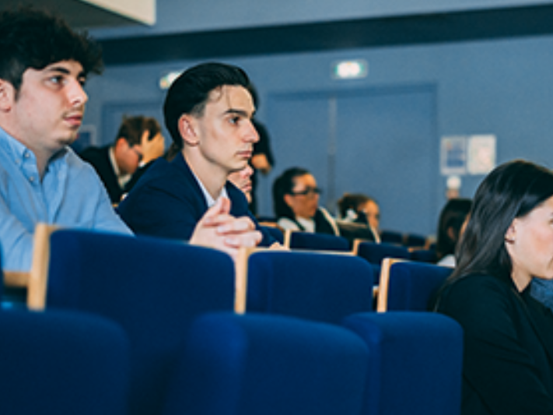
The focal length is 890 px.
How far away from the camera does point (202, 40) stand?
26.1ft

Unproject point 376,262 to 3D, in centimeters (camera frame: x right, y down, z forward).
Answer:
(45, 25, 398)

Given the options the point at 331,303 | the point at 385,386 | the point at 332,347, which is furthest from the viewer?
the point at 331,303

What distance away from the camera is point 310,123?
8.25 metres

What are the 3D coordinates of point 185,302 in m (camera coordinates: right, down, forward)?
(-0.12, 0.13, 1.23)

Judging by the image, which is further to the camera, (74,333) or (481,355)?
(481,355)

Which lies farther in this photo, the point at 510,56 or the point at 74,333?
the point at 510,56

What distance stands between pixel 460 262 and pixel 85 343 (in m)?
1.38

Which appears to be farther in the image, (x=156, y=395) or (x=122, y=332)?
(x=156, y=395)

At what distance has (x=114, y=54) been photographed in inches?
335

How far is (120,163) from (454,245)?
1946 millimetres

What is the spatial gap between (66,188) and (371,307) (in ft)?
2.61

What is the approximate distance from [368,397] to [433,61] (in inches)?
267

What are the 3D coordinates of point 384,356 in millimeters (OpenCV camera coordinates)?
(161, 223, 1313)

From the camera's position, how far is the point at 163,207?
224cm

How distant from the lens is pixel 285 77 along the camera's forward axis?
27.3 ft

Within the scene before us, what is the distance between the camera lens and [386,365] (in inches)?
52.0

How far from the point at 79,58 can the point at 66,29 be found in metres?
0.07

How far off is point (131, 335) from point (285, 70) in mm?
7320

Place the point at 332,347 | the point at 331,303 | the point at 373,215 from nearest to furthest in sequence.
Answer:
the point at 332,347, the point at 331,303, the point at 373,215

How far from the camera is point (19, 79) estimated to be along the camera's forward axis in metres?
2.05

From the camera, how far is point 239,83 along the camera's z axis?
2489 millimetres

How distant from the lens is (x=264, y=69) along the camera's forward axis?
842 centimetres
